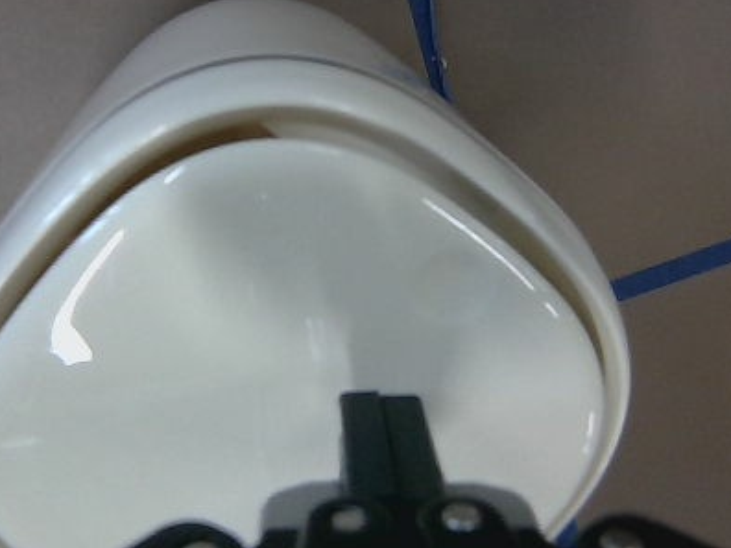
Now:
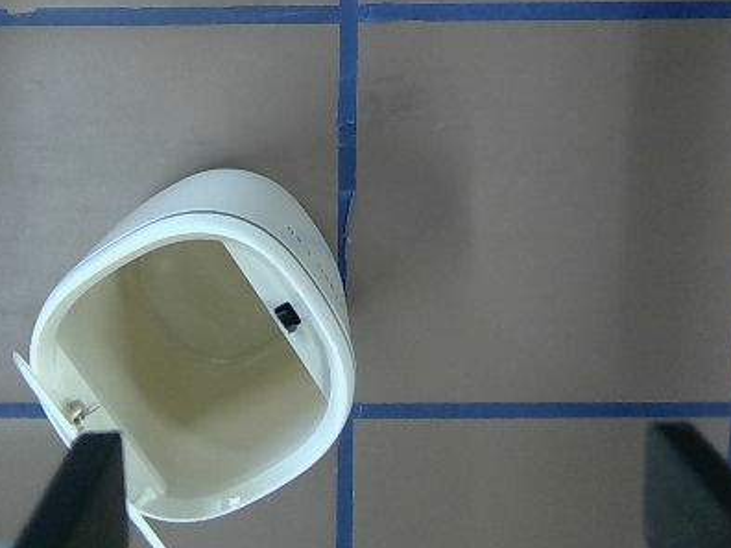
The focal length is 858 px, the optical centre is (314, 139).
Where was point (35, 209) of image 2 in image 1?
out of view
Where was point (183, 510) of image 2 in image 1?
out of view
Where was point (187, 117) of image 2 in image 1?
out of view
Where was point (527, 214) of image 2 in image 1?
out of view
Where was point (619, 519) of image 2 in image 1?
out of view
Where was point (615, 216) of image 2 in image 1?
out of view
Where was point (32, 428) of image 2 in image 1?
hidden
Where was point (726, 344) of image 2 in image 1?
out of view
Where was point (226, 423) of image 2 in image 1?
hidden
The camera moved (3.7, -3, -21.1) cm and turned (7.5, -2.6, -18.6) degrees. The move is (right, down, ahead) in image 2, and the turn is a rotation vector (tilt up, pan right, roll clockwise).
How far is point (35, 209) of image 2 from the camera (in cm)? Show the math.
Match in image 1: out of view, so can't triangulate
Depth by eye ≈ 49.9 cm
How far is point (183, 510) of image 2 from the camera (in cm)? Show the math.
Match in image 1: out of view, so can't triangulate
Depth by eye ≈ 37.3 cm
